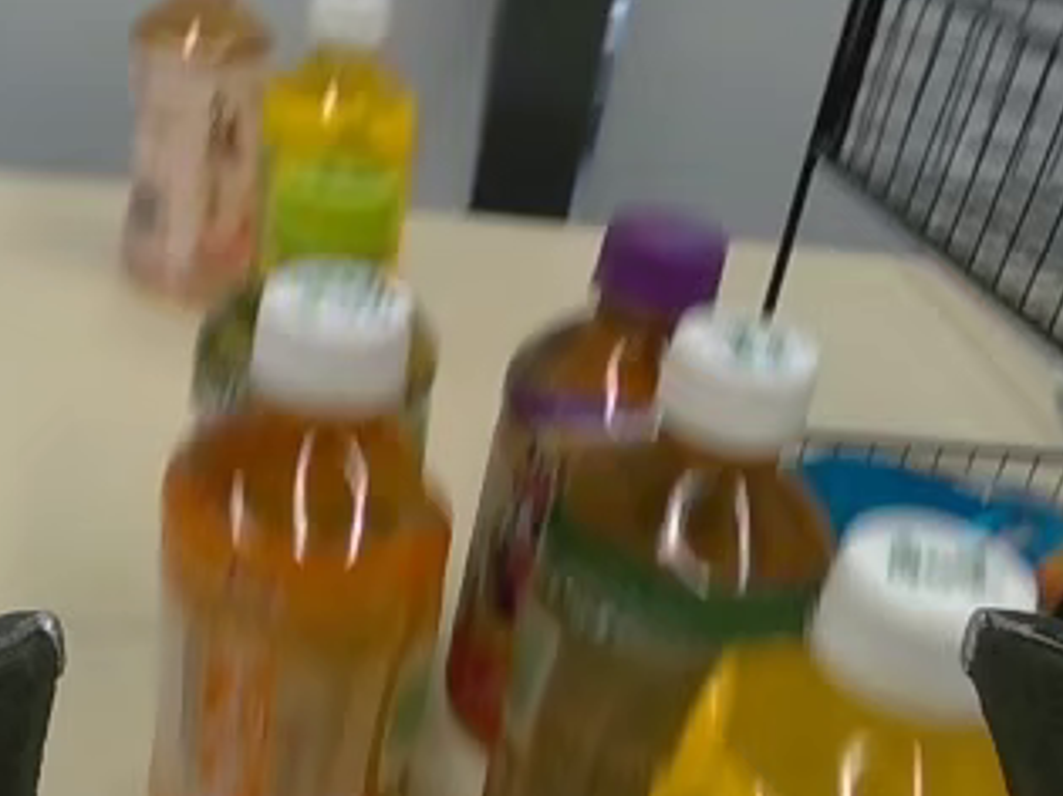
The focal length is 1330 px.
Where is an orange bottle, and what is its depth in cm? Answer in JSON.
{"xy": [305, 514], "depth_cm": 26.0}
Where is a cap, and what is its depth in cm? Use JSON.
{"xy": [912, 575], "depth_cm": 20.1}
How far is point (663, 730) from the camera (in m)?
0.284
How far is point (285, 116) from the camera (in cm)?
49.4
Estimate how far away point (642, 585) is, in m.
0.271
